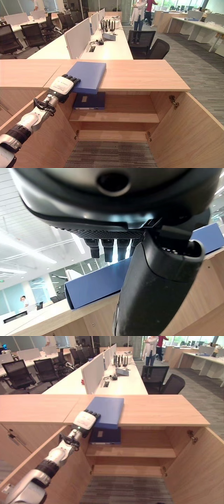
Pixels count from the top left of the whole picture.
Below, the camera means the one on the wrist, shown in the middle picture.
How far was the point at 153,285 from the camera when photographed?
0.202ft

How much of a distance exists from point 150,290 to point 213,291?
2.069 ft

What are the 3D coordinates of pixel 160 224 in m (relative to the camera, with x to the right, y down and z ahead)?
(0.024, -0.017, 0.058)

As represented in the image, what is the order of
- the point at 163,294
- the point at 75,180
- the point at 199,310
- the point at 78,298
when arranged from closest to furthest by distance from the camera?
the point at 75,180, the point at 163,294, the point at 78,298, the point at 199,310

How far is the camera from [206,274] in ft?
1.649

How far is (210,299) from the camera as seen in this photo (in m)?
0.489

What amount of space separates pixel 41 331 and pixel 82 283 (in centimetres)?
7.6

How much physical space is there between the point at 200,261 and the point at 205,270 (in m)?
0.591

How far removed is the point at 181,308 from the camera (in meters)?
0.473

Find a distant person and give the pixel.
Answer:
[23, 301]

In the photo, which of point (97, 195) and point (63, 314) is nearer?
point (97, 195)

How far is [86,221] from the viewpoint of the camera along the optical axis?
0.197 feet

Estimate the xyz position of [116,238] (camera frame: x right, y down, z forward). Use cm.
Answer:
(-0.1, -1.5, 9.0)

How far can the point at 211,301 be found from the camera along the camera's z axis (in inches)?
19.10

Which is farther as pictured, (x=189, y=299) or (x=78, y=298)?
(x=189, y=299)

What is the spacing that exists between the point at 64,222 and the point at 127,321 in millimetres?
77

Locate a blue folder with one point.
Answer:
[101, 285]

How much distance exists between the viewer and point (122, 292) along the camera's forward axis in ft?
0.275

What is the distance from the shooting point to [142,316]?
0.228 feet
